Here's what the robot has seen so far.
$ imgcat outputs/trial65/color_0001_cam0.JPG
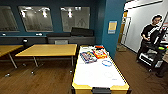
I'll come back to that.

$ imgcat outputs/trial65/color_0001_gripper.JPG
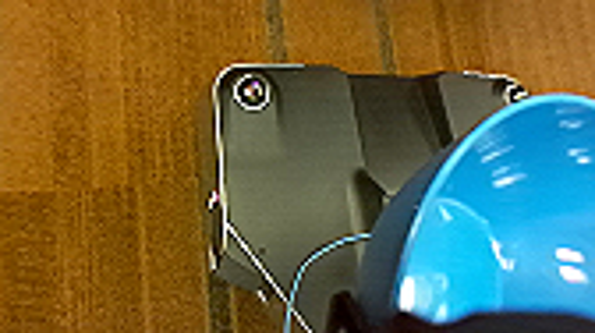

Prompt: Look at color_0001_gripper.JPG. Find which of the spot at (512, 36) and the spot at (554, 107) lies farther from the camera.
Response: the spot at (512, 36)

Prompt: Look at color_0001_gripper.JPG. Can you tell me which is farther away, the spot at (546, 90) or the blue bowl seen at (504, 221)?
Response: the spot at (546, 90)

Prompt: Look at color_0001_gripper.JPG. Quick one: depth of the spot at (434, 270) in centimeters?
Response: roughly 16.3 centimetres

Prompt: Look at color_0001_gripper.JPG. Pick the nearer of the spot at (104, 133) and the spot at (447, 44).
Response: the spot at (104, 133)

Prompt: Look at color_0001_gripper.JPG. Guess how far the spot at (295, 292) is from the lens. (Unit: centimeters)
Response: roughly 41.9 centimetres

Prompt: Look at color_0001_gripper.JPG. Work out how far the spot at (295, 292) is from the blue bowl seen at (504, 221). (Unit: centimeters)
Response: roughly 30.3 centimetres

